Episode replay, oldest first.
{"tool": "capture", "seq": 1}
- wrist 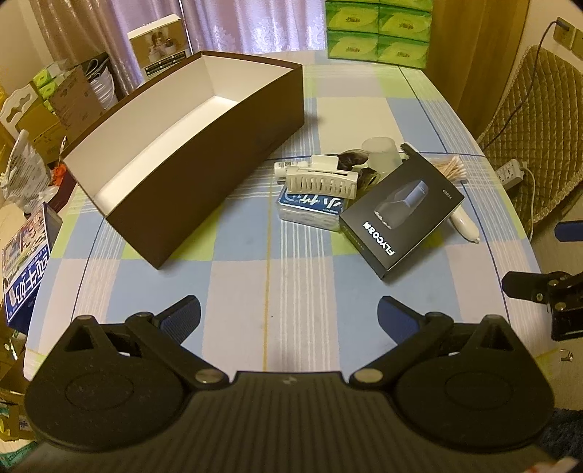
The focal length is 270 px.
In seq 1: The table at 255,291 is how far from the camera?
The table at 255,291 is at a depth of 298 millimeters.
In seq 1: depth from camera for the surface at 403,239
The estimated depth of the surface at 403,239 from the camera is 258 millimeters.
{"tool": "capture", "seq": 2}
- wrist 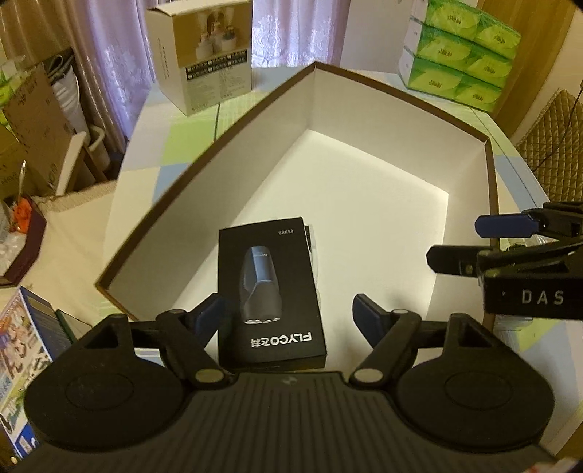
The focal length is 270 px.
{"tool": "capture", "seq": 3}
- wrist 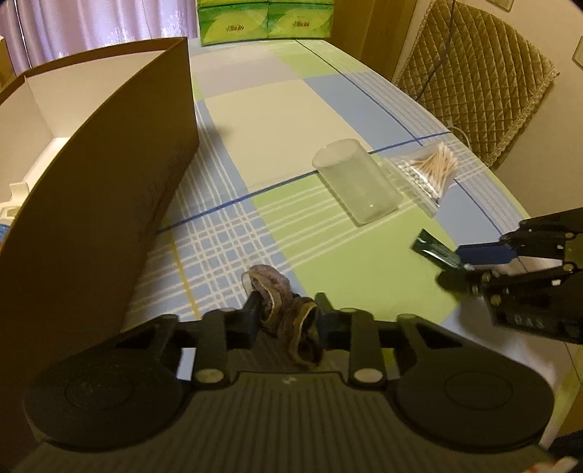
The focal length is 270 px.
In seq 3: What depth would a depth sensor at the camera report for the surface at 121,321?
The surface at 121,321 lies at roughly 158 millimeters from the camera.
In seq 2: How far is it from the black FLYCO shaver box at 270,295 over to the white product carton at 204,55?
Taking depth into account, the black FLYCO shaver box at 270,295 and the white product carton at 204,55 are 355 millimeters apart.
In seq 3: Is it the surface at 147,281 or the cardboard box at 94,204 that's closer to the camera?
Looking at the surface at 147,281 and the cardboard box at 94,204, the camera sits closer to the cardboard box at 94,204.
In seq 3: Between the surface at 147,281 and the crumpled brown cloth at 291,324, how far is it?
The crumpled brown cloth at 291,324 and the surface at 147,281 sit about 120 millimeters from each other.
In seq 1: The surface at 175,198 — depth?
In camera coordinates, the surface at 175,198 has a depth of 294 millimeters.
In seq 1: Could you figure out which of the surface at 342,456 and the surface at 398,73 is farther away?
In terms of distance to the camera, between the surface at 342,456 and the surface at 398,73 the larger belongs to the surface at 398,73.
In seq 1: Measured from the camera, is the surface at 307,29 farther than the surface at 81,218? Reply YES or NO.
YES.
